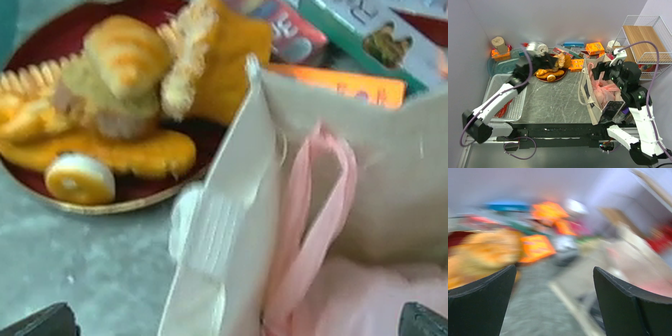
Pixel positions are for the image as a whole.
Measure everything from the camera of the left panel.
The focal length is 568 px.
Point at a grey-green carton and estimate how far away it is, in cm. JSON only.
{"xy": [360, 20], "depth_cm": 58.5}
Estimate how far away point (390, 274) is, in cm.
35.3
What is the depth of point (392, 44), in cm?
58.2
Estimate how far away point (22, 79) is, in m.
0.618
